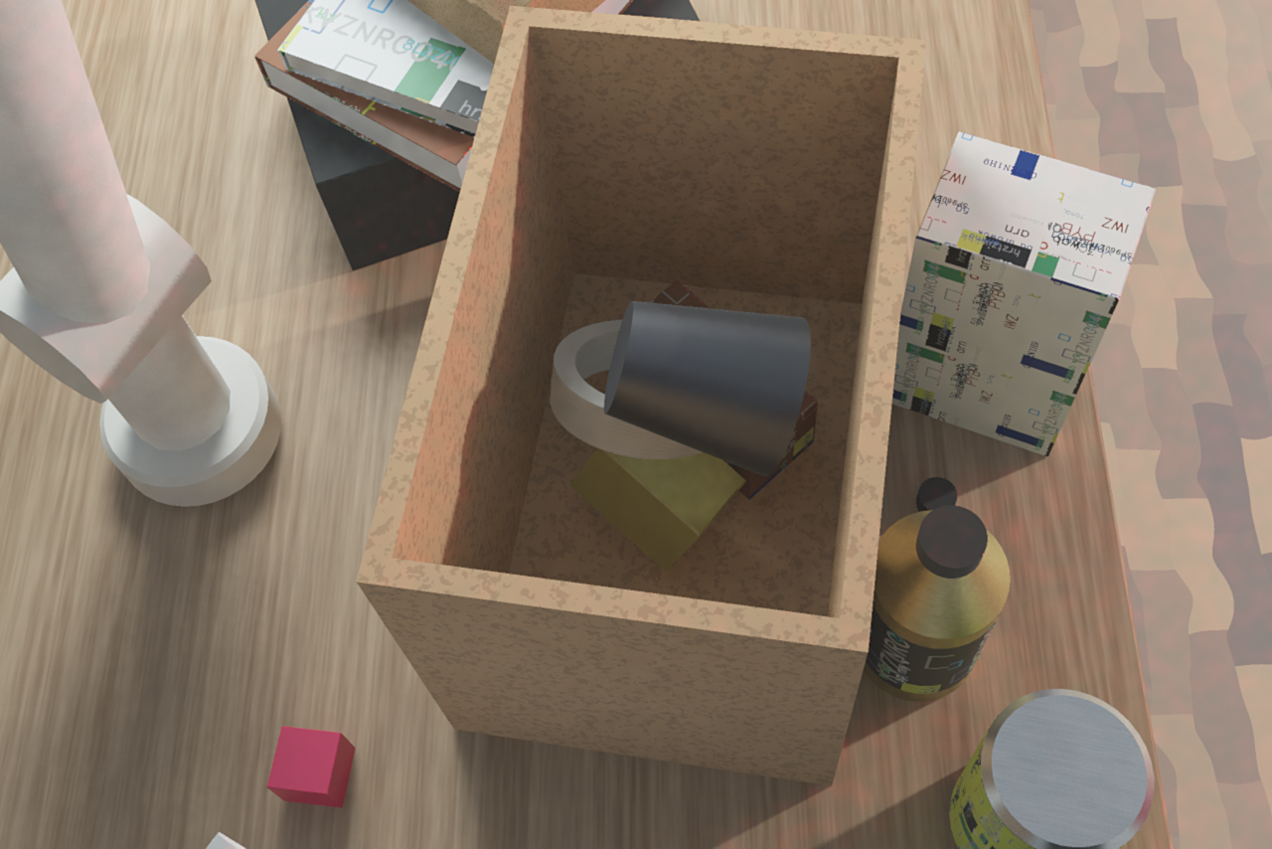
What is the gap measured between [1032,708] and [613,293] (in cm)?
36.7

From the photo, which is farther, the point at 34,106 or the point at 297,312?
the point at 297,312

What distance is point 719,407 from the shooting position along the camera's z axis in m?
0.64

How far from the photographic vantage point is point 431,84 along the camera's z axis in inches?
30.78

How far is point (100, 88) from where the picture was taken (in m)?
0.97

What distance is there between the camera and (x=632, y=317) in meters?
0.65

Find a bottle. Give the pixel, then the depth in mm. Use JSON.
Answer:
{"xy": [933, 601], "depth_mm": 646}

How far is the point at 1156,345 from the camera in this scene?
1.54 metres

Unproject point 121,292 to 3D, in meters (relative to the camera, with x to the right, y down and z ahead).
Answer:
(-0.237, -0.061, 0.657)

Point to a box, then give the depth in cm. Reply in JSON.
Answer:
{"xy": [1013, 289], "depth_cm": 68.3}

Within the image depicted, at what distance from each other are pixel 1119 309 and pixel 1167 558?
292 millimetres

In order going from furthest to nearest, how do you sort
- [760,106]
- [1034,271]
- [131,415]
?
1. [131,415]
2. [760,106]
3. [1034,271]

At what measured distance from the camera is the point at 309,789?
2.340 feet

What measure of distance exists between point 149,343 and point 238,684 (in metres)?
0.20

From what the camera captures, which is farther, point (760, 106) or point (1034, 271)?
point (760, 106)

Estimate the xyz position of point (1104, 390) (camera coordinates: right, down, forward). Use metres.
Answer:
(0.499, -0.037, 1.518)

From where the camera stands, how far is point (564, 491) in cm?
81.1

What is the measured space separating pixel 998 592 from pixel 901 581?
0.04 m

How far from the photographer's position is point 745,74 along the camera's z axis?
2.263ft
